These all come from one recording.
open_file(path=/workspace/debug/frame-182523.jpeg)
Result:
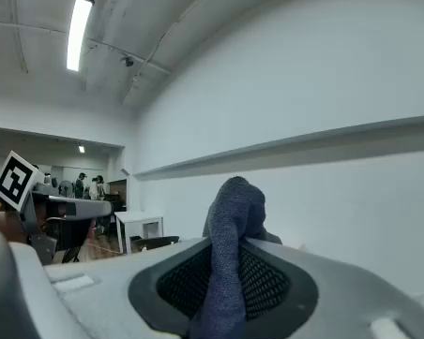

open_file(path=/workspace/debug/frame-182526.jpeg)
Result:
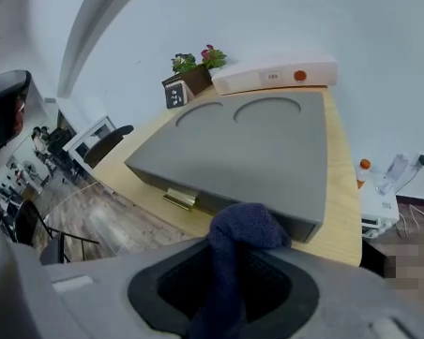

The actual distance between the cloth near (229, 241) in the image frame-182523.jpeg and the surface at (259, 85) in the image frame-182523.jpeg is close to 43 inches.
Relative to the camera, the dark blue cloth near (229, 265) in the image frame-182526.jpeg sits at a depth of 3 inches.
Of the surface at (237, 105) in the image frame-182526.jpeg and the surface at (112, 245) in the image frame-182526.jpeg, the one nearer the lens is the surface at (237, 105) in the image frame-182526.jpeg.
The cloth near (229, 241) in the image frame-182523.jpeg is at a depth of 4 inches.
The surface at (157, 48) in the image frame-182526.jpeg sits 23 inches from the camera.
